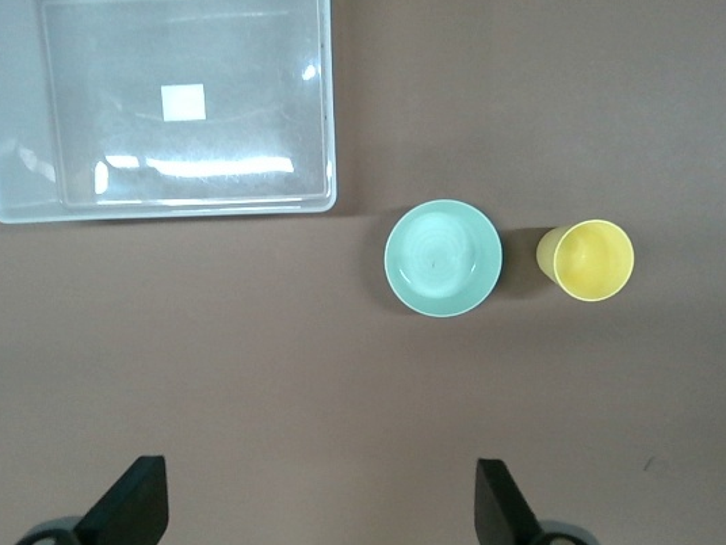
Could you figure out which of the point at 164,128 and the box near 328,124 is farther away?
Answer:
the point at 164,128
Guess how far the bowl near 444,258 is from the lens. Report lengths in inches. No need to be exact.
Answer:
23 in
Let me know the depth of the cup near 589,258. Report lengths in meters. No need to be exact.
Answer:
0.55 m
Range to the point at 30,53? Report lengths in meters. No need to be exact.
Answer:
0.54 m
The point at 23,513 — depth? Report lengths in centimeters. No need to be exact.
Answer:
62 cm
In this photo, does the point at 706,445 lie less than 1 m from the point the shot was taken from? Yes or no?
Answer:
yes
